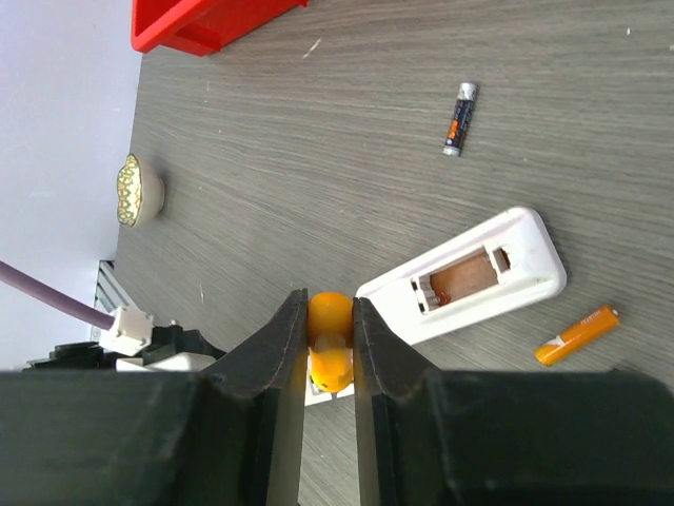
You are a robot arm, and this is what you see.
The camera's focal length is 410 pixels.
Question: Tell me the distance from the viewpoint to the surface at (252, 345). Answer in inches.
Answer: 3.8

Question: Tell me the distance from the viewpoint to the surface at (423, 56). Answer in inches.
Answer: 10.6

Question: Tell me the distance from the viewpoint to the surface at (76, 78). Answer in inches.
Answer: 24.8

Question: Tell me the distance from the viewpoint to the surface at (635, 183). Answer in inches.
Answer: 7.4

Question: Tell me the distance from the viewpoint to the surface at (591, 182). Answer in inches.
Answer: 7.9

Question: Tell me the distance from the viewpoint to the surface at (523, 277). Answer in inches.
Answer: 8.0

